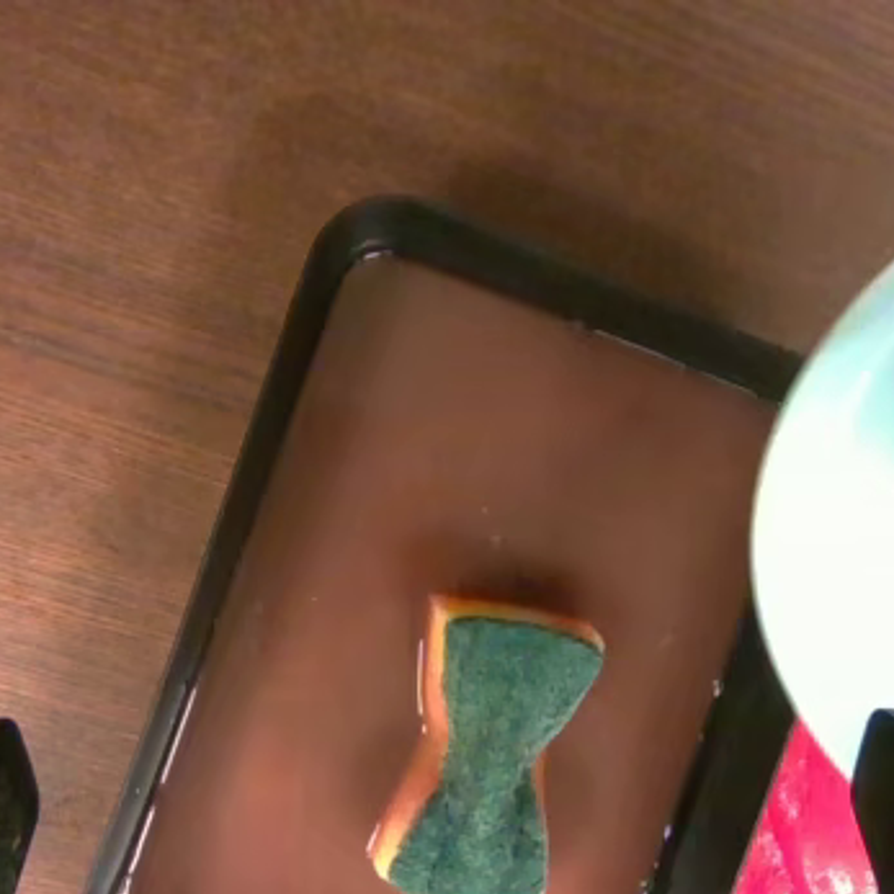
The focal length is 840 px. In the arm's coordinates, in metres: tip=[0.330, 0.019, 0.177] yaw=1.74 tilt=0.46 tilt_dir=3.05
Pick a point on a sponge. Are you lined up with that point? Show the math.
Sponge: at (508, 658)
Going straight down, the gripper lands at: (377, 562)
Error right in the picture ≈ 0.039 m
Error up in the picture ≈ -0.026 m
Picture right, in the arm's axes = (cos(yaw), sin(yaw)) = (cos(1.74), sin(1.74)) = (-0.168, 0.986)
Picture up, in the arm's axes = (-sin(yaw), cos(yaw)) = (-0.986, -0.168)
Move = error right × picture right + error up × picture up = 0.039 × (-0.168, 0.986) + (-0.026) × (-0.986, -0.168) = (0.019, 0.043) m
Goal = tip + move = (0.330, 0.019) + (0.019, 0.043) = (0.349, 0.062) m
Distance to move = √(0.019² + 0.043²) = 0.047 m
Lined up (within 0.02 m)? 0.047 ≥ 0.02, so no
